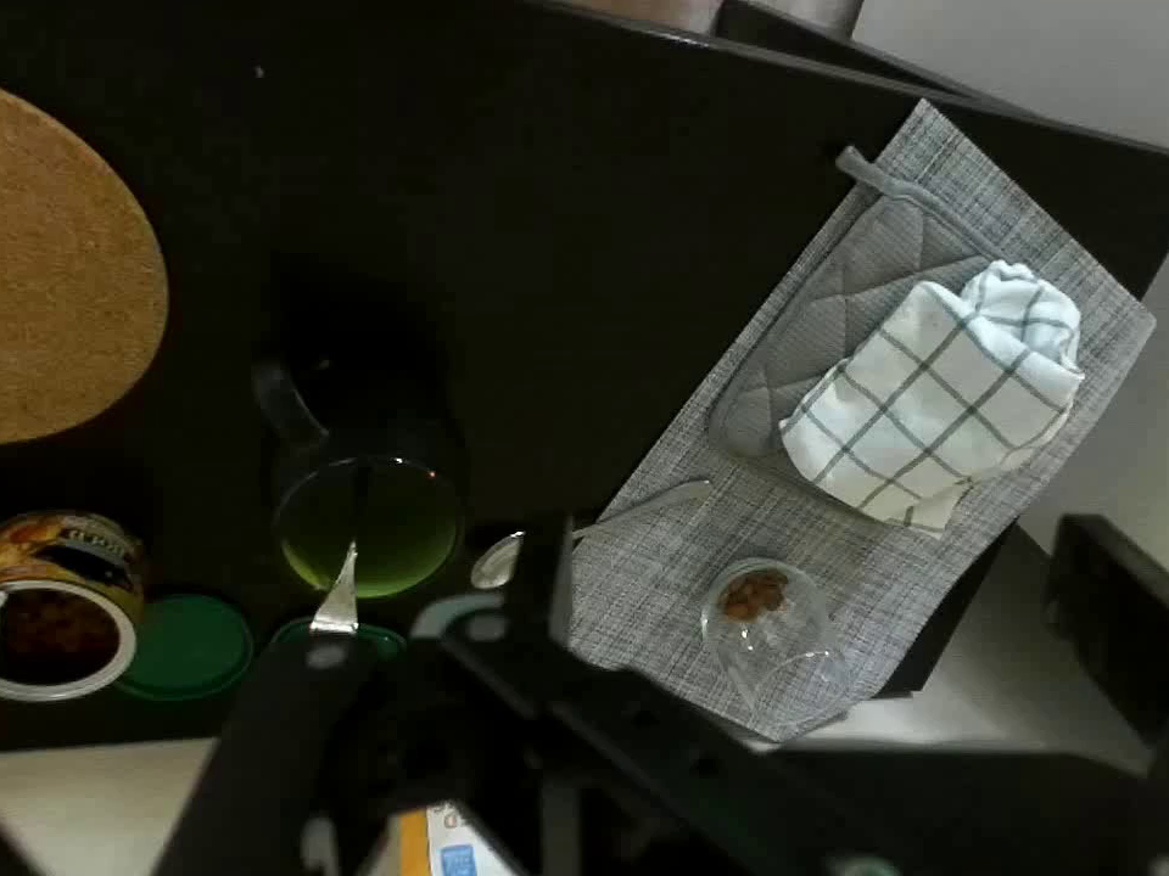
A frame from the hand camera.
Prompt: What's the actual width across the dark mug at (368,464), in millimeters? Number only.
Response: 89

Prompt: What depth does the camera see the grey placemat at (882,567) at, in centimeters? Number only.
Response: 71.7

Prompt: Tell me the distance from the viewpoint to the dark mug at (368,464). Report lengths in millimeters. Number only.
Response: 412

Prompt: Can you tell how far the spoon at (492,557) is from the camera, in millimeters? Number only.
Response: 589

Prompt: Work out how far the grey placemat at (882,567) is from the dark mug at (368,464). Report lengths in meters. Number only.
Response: 0.452

